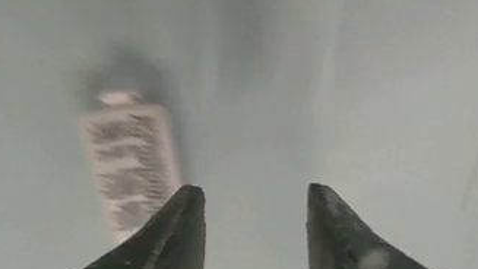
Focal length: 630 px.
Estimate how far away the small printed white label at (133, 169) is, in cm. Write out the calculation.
Actual span: about 2.4 cm
Endpoints: (95, 180), (175, 159)
Span in the image = sqrt((175 - 95)^2 + (180 - 159)^2) = 83 px
Depth = focal length * actual span / span in the image = 630 * 2.4 / 83 = 18.2 cm
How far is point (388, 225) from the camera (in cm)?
17.8
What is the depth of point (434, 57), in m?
0.162
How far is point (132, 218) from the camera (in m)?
0.181
